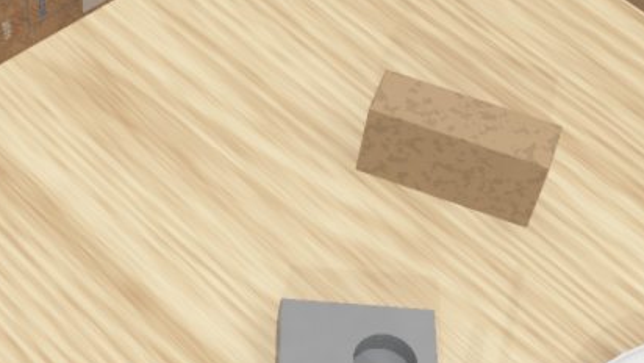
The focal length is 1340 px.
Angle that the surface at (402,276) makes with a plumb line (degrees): 90
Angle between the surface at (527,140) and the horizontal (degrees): 0
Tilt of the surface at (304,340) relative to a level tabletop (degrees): 0
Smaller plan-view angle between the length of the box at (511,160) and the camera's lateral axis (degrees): 19
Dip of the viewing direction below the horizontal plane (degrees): 51
